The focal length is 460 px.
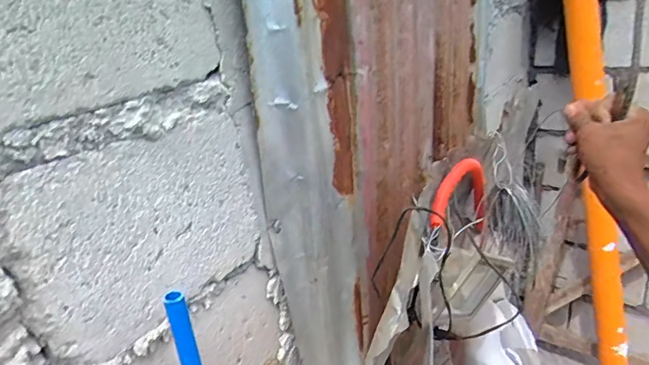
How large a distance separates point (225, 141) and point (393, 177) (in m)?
0.40

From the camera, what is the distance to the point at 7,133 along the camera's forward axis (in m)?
0.37

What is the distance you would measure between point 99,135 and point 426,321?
0.47m

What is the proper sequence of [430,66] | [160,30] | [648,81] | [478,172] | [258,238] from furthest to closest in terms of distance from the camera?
1. [648,81]
2. [430,66]
3. [478,172]
4. [258,238]
5. [160,30]

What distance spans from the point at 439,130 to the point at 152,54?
67.1cm

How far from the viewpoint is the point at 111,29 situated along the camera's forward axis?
1.385 ft

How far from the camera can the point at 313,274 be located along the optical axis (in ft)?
2.24

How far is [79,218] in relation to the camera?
0.42m

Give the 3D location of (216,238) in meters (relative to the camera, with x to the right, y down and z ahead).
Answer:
(-0.131, 0.067, 0.553)

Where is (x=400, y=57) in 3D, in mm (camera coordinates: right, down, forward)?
(132, -217, 792)

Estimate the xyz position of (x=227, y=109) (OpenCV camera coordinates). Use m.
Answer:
(-0.114, -0.086, 0.539)

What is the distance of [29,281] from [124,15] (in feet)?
0.84

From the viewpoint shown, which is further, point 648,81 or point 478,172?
point 648,81

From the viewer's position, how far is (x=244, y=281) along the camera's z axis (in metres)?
0.61

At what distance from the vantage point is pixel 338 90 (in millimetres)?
654

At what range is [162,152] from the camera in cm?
47.8

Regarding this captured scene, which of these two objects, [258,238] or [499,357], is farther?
[499,357]

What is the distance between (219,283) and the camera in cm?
57.3

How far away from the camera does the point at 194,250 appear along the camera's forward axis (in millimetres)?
530

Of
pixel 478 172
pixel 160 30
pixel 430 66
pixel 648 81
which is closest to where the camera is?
pixel 160 30

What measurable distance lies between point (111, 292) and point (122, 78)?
0.21 m

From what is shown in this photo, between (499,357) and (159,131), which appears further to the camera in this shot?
(499,357)
